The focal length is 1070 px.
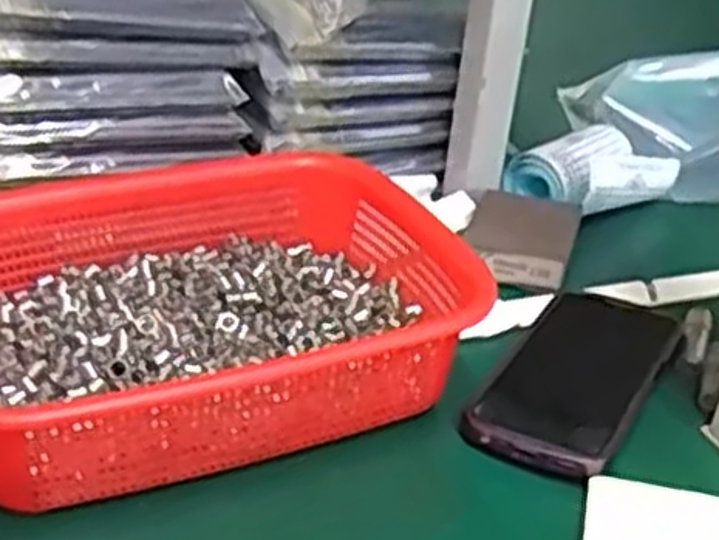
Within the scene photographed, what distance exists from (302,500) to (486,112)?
355mm

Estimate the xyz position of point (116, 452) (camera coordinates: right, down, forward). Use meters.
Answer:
(-0.108, 0.081, 0.470)

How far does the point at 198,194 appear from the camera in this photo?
2.128 ft

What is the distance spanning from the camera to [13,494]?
469 millimetres

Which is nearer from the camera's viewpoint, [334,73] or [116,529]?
[116,529]

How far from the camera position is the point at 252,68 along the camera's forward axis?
726mm

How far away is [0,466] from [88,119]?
0.949 feet

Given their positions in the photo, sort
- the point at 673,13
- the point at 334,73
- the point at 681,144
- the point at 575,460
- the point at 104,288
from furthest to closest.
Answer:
the point at 673,13, the point at 681,144, the point at 334,73, the point at 104,288, the point at 575,460

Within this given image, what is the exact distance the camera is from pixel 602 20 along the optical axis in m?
1.801

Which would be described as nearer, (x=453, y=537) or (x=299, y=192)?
(x=453, y=537)

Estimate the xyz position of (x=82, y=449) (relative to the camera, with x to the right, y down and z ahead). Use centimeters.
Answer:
(-12.1, 7.9, 46.1)

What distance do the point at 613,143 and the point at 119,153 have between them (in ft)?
1.217

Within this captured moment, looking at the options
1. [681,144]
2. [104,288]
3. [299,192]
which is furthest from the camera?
[681,144]

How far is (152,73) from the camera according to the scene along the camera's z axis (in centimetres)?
70.5

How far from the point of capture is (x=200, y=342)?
550 mm

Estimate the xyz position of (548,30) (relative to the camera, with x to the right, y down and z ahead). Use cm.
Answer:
(30.5, -38.4, 180.1)

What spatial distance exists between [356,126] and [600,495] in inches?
13.52

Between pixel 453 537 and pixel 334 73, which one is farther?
pixel 334 73

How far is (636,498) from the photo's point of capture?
1.676 feet

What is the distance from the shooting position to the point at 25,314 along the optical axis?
0.565 meters

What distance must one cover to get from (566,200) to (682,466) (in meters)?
0.280

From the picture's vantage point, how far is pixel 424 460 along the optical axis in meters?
0.537

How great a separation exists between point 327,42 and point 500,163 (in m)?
0.161
